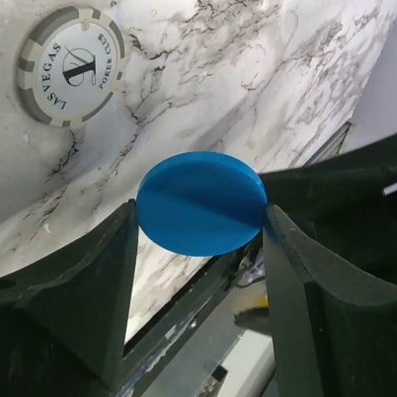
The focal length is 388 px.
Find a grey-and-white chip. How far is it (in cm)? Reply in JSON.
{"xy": [70, 64], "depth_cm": 12.4}
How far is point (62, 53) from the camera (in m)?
0.12
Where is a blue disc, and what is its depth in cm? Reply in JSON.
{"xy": [201, 203], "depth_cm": 14.1}
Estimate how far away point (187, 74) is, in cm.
18.5
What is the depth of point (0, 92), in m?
0.11
